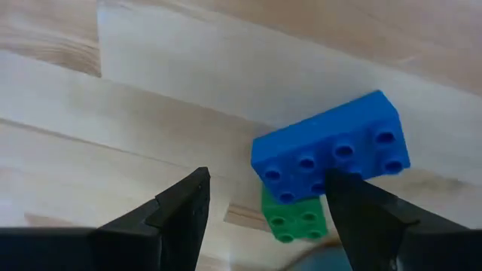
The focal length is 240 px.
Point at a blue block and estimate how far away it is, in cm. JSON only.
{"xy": [349, 139], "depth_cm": 9.7}
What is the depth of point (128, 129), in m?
0.14
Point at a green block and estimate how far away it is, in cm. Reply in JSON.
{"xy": [297, 221], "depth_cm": 12.8}
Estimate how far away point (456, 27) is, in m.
0.09
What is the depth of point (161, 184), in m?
0.16
